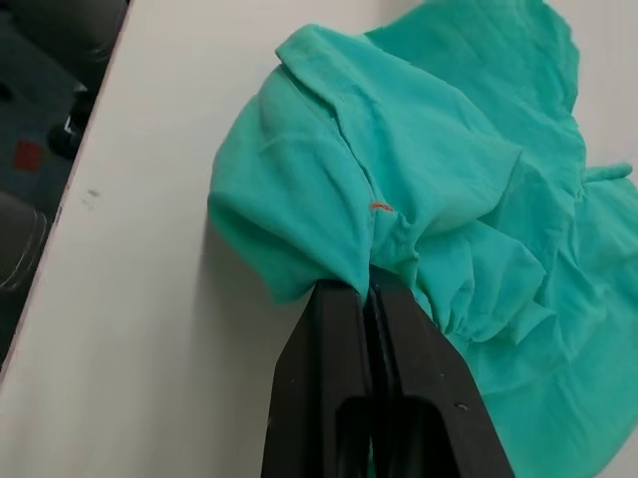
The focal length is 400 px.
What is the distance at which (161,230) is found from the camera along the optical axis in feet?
0.534

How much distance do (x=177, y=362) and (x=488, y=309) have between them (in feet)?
0.396

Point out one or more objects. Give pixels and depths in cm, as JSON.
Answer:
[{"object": "small orange tag", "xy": [379, 205], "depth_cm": 9.7}, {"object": "fabric", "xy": [399, 250], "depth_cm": 10.0}]

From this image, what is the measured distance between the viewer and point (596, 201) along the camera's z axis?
23.7 cm

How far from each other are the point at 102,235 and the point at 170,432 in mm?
83

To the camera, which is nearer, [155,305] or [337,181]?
[337,181]

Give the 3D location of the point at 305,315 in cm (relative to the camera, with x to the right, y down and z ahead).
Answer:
(-0.2, 1.5, 7.7)

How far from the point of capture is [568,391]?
203 mm

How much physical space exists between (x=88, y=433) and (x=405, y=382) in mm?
138

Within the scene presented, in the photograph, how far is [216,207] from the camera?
108mm

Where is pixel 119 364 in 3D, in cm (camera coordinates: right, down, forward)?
(-7.5, 4.9, 15.0)

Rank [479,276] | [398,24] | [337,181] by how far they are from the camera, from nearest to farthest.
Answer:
[337,181]
[479,276]
[398,24]

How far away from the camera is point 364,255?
0.281 ft

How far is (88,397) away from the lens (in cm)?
14.5

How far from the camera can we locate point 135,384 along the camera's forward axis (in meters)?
0.152

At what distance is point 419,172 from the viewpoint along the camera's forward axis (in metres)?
0.111

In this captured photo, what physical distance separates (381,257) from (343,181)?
0.073ft

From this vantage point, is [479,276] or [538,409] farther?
[538,409]
